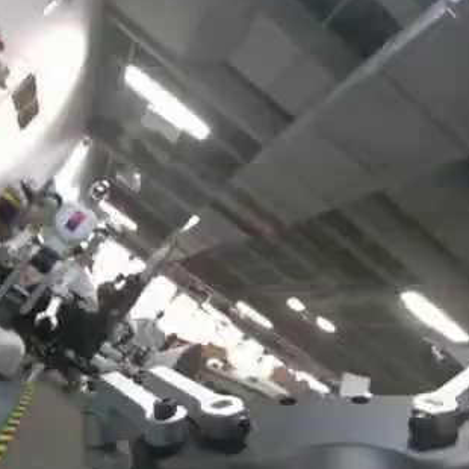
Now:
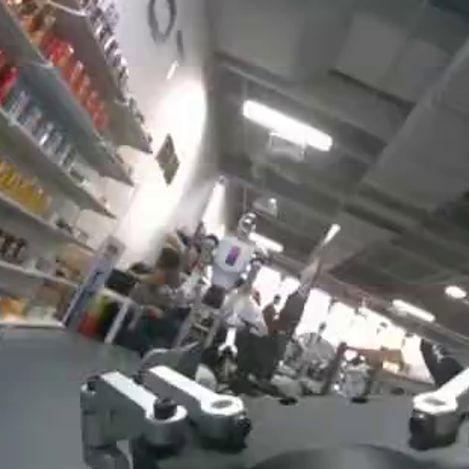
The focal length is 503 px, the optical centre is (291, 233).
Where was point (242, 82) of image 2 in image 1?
[130, 45]
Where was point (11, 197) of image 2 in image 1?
out of view
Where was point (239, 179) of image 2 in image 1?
[106, 145]
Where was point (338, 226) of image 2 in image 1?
[198, 217]
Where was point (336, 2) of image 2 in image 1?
out of view
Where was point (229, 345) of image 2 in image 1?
[49, 316]
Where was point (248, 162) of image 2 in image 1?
[119, 130]
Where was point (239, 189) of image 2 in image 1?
[104, 156]
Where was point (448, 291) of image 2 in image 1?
[289, 302]
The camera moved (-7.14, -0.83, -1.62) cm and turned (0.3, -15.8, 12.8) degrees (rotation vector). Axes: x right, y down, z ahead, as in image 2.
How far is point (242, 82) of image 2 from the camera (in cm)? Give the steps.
Same point in image 1: (130, 45)
Lens distortion: small
Corrected for the turn = (130, 45) rotated by (-0.3, 15.8, -12.8) degrees = (238, 82)
Disparity in x = 238 - 242 = -4 px, too small to triangulate
Depth ≈ 726.7 cm
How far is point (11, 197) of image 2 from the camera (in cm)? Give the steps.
Same point in image 1: out of view, so can't triangulate
Depth ≈ 270.7 cm
